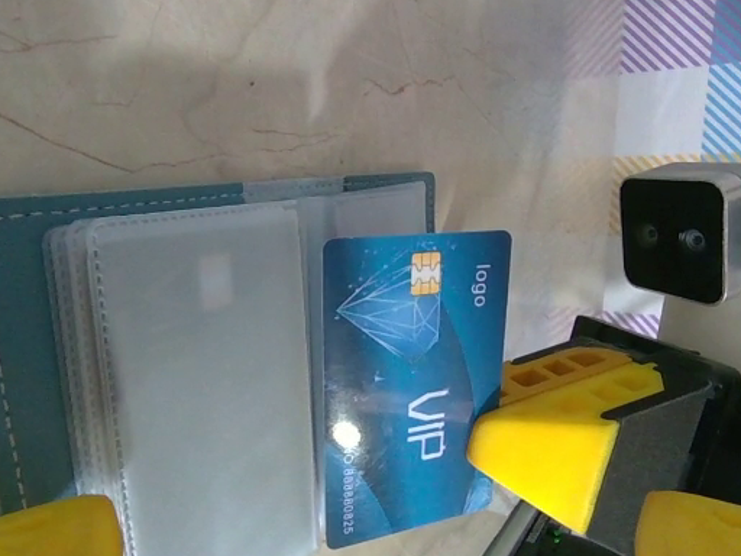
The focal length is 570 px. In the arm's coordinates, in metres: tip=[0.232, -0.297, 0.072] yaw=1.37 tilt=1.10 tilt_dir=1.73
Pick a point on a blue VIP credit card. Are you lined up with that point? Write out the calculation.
Blue VIP credit card: pixel (414, 304)
Going straight down, the gripper lands at: (188, 474)
Gap right in the image ≈ 0.053 m
Gap up in the image ≈ 0.029 m
Image right, in the arm's axes = (cos(yaw), sin(yaw)) = (cos(1.37), sin(1.37)) = (0.199, 0.980)
Image up, in the arm's axes = (-sin(yaw), cos(yaw)) = (-0.980, 0.199)
Move = gap right × image right + gap up × image up = 0.053 × (0.199, 0.980) + 0.029 × (-0.980, 0.199) = (-0.018, 0.058) m
Goal = tip + move = (0.232, -0.297) + (-0.018, 0.058) = (0.214, -0.239) m
Length of the move = √((-0.018)² + 0.058²) = 0.061 m
Lined up (within 0.02 m)? 0.061 ≥ 0.02, so no
